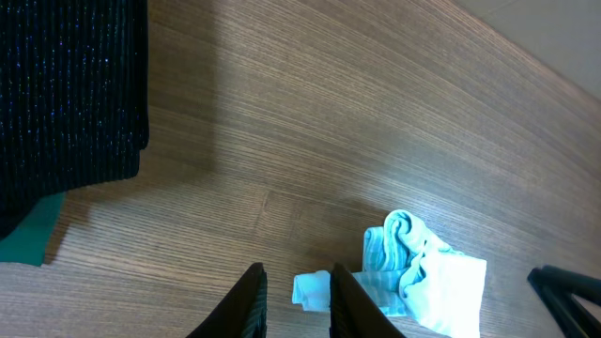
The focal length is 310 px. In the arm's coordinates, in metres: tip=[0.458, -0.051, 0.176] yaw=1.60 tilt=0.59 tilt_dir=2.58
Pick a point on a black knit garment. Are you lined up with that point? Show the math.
Black knit garment: pixel (73, 42)
Spot straight below the gripper: (225, 212)
Error right in the image ≈ -0.077 m
Error up in the image ≈ 0.085 m
Image right, in the arm's axes = (cos(yaw), sin(yaw)) = (cos(1.60), sin(1.60)) = (-0.029, 1.000)
Image up, in the arm's axes = (-sin(yaw), cos(yaw)) = (-1.000, -0.029)
Move = error right · image right + error up · image up = -0.077 · (-0.029, 1.000) + 0.085 · (-1.000, -0.029) = (-0.083, -0.079) m
Goal = tip + move = (0.458, -0.051) + (-0.083, -0.079) = (0.375, -0.130) m
Distance to move = √((-0.083)² + (-0.079)²) = 0.115 m
Lined up (within 0.02 m)? 0.115 ≥ 0.02, so no
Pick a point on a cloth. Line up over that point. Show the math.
Cloth: pixel (411, 262)
Spot straight below the gripper: (225, 212)
Error right in the image ≈ 0.180 m
Error up in the image ≈ -0.052 m
Image right, in the arm's axes = (cos(yaw), sin(yaw)) = (cos(1.60), sin(1.60)) = (-0.029, 1.000)
Image up, in the arm's axes = (-sin(yaw), cos(yaw)) = (-1.000, -0.029)
Move = error right · image right + error up · image up = 0.180 · (-0.029, 1.000) + (-0.052) · (-1.000, -0.029) = (0.047, 0.182) m
Goal = tip + move = (0.458, -0.051) + (0.047, 0.182) = (0.505, 0.131) m
Distance to move = √(0.047² + 0.182²) = 0.188 m
Lined up to begin with (within 0.02 m)? 0.188 ≥ 0.02, so no
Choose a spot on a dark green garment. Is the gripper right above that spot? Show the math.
Dark green garment: pixel (23, 244)
Spot straight below the gripper: (225, 212)
Error right in the image ≈ -0.139 m
Error up in the image ≈ -0.016 m
Image right, in the arm's axes = (cos(yaw), sin(yaw)) = (cos(1.60), sin(1.60)) = (-0.029, 1.000)
Image up, in the arm's axes = (-sin(yaw), cos(yaw)) = (-1.000, -0.029)
Move = error right · image right + error up · image up = -0.139 · (-0.029, 1.000) + (-0.016) · (-1.000, -0.029) = (0.020, -0.139) m
Goal = tip + move = (0.458, -0.051) + (0.020, -0.139) = (0.478, -0.190) m
Distance to move = √(0.020² + (-0.139)²) = 0.140 m
Lined up (within 0.02 m)? 0.140 ≥ 0.02, so no
